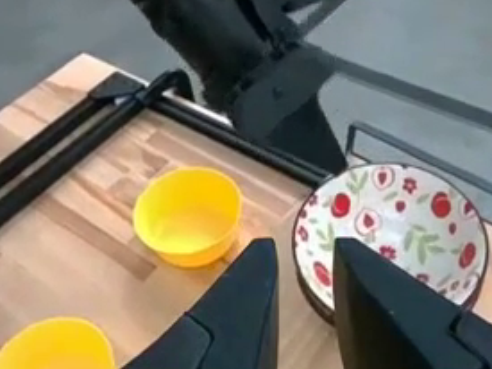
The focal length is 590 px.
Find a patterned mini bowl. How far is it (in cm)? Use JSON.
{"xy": [390, 206], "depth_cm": 41.3}
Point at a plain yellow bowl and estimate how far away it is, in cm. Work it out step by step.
Pixel: (186, 210)
Edge pixels: (133, 218), (238, 218)
Size in the image = 238 − 133 = 105 px
True size ≈ 11.6 cm
Depth = focal length × true size / size in the image = 590 × 11.6 / 105 = 65.2 cm
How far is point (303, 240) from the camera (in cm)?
37.4
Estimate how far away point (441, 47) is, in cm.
232.3
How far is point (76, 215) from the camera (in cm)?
70.8
